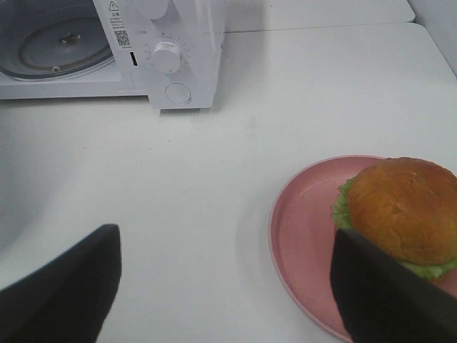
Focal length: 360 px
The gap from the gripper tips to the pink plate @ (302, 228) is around 28.3 cm.
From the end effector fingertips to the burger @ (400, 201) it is 19.4 cm.
